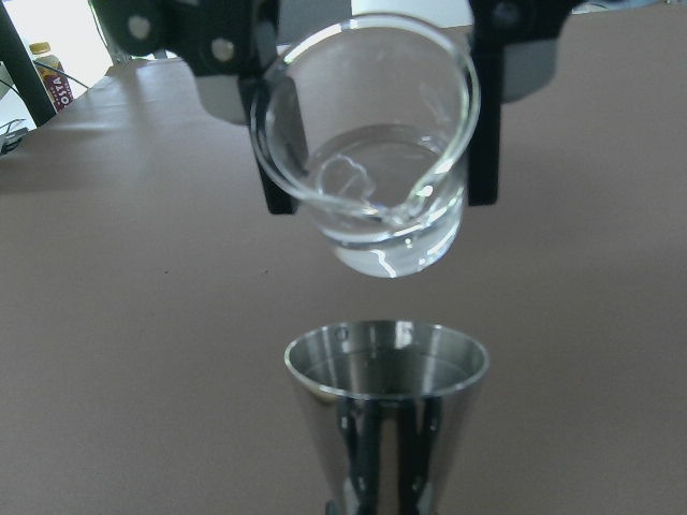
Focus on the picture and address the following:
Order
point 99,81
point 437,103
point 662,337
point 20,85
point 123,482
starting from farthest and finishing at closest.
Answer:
point 99,81 → point 20,85 → point 662,337 → point 123,482 → point 437,103

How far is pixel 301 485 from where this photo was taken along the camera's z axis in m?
0.285

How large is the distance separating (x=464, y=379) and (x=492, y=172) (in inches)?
2.09

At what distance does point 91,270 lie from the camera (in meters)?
0.479

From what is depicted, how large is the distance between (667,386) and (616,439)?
0.056 m

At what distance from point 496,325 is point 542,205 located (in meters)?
0.175

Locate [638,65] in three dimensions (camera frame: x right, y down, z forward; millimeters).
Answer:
(450, -298, 761)

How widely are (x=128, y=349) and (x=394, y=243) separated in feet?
1.080

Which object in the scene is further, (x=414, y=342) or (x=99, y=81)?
(x=99, y=81)

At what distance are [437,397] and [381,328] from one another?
42 millimetres

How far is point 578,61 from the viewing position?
80.8cm

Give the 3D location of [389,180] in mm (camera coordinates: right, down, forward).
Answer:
(12, -21, 134)

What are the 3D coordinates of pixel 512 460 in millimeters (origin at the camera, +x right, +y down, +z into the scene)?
(96, 114, 284)

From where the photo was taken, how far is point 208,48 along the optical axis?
0.377 feet

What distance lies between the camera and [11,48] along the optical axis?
0.798 m

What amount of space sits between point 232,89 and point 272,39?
0.016 metres

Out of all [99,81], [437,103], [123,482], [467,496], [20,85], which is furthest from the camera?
[99,81]

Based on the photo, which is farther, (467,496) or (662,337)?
(662,337)

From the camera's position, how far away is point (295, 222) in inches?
20.04

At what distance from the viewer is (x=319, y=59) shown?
0.126 m

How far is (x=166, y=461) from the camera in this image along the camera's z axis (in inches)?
12.07

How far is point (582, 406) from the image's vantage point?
307mm

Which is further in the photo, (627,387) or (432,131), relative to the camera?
(627,387)
